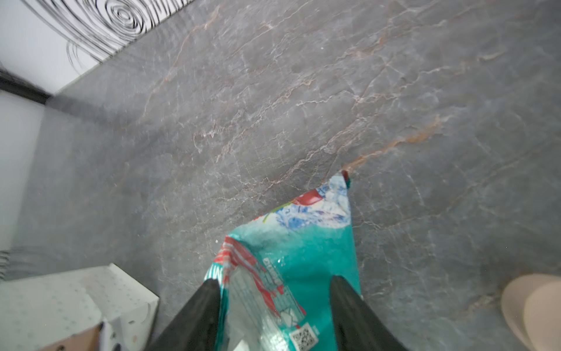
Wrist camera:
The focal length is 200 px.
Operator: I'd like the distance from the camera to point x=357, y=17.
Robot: 18.5 centimetres.
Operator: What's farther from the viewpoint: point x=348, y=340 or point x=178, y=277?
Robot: Point x=178, y=277.
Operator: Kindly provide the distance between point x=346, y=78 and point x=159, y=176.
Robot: 25.6 centimetres.
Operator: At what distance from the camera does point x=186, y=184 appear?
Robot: 24.5 centimetres.
